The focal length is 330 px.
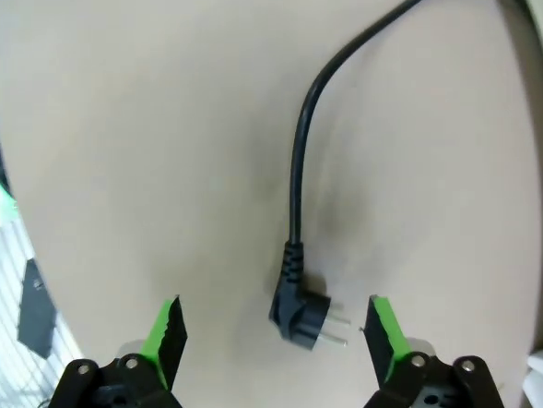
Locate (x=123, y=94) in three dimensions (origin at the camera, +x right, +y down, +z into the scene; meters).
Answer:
(-0.094, -0.070, 0.192)

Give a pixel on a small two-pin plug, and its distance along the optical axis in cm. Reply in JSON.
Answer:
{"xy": [300, 315], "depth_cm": 19.1}

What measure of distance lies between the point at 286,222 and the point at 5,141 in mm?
222

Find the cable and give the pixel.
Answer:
(298, 164)

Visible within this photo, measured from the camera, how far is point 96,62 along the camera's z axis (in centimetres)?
18.7

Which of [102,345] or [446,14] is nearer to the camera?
[446,14]

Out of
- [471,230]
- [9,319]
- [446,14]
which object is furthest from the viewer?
[9,319]

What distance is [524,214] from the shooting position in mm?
206

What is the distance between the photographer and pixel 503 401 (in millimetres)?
245

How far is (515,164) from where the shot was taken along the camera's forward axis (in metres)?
0.200

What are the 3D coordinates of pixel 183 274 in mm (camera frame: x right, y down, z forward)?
(-58, 47, 213)

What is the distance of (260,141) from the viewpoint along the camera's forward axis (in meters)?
0.198

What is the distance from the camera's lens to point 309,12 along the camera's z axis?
7.22 inches

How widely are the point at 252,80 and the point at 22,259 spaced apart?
1.302 feet

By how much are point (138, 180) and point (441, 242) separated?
207 mm

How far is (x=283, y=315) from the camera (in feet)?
0.636

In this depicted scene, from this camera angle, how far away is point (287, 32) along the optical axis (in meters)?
0.186

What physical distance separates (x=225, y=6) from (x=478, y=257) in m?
0.245

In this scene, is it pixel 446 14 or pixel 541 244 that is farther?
pixel 541 244
